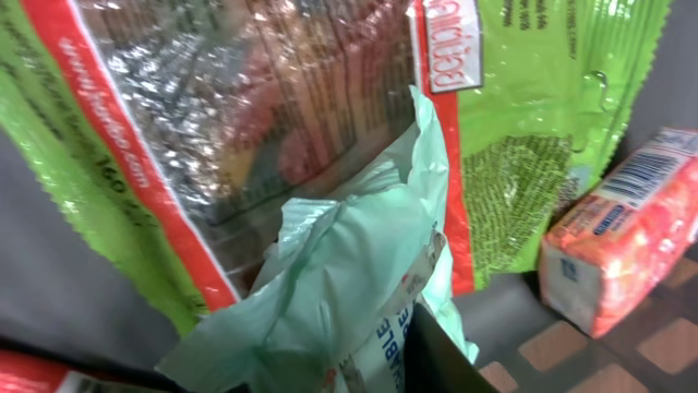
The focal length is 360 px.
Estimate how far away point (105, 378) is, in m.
0.109
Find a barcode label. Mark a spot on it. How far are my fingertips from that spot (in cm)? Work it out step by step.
Where the fingertips would meet: at (346, 322), depth ≈ 9.5 cm
Barcode label: at (640, 176), depth ≈ 12.5 cm
Ahead = object depth - fingertip depth = 12.5 - 9.5 = 3.0 cm
Right of the fingertips ≈ 10.5 cm
Down from the fingertips ≈ -4.1 cm
Total distance = sqrt(ahead^2 + right^2 + down^2) = sqrt(3.0^2 + 10.5^2 + (-4.1)^2) = 11.7 cm
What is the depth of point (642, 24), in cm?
9.4
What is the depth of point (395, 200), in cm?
7.5
